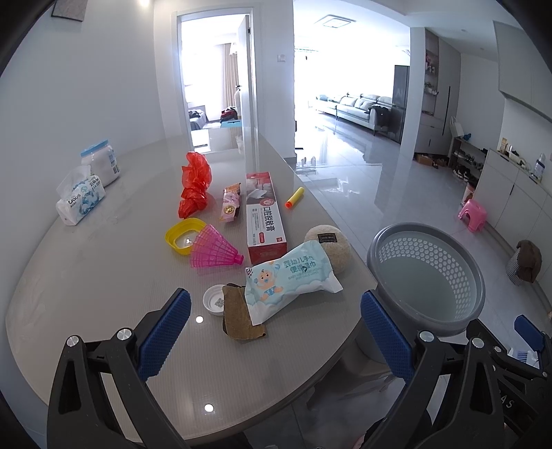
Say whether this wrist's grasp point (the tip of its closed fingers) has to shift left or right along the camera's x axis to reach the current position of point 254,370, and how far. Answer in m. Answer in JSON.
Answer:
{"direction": "left", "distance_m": 0.023}

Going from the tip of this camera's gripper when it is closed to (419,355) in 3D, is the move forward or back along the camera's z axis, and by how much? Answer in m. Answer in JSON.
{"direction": "back", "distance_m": 0.075}

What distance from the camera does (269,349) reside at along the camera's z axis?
0.677ft

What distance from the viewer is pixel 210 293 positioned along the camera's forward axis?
0.26 m

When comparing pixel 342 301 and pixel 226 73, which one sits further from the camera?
pixel 226 73

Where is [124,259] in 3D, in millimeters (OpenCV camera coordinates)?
(-275, 51, 308)

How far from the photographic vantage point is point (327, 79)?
4918 mm

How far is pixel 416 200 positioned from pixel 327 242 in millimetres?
2221

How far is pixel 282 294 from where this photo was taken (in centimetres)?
22.3

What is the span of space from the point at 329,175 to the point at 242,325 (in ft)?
7.58

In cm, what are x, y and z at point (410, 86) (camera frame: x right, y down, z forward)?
(220.2, -238.8, 234.2)

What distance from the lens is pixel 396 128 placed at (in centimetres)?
347.6

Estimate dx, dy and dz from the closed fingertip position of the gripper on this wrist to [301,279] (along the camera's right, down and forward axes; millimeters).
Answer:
(28, 19, 100)

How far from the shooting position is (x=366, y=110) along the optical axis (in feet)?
13.15

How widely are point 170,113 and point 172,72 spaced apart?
47.5cm

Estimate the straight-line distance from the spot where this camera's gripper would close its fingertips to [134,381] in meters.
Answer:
0.10

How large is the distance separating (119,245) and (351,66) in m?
6.30

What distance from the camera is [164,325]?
77 millimetres

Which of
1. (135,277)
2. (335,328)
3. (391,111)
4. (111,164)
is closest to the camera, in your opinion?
(335,328)

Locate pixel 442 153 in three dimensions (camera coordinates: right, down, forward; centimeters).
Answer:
(314.2, -148.0, 289.3)

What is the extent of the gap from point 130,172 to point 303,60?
6.20 metres

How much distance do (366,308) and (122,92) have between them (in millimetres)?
2286

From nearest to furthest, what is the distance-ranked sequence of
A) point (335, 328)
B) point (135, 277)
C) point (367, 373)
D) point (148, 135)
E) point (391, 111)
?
point (335, 328), point (135, 277), point (367, 373), point (148, 135), point (391, 111)

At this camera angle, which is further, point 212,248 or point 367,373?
point 367,373

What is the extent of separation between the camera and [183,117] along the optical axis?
192.8 cm

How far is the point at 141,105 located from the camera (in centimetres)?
153.2

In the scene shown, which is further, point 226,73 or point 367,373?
point 226,73
